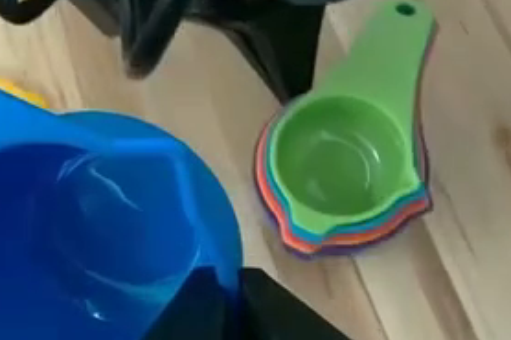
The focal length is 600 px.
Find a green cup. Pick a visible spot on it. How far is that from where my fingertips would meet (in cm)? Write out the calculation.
Where the fingertips would meet: pixel (233, 298), depth ≈ 11.0 cm
Green cup: pixel (339, 160), depth ≈ 30.4 cm
Forward = object depth - fingertip depth = 30.4 - 11.0 = 19.4 cm
Right of the fingertips ≈ 7.2 cm
Down from the fingertips ≈ -3.6 cm
Straight-line distance = sqrt(forward^2 + right^2 + down^2) = sqrt(19.4^2 + 7.2^2 + (-3.6)^2) = 21.0 cm
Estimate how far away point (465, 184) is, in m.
0.338
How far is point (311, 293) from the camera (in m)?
0.335
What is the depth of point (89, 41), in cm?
39.5
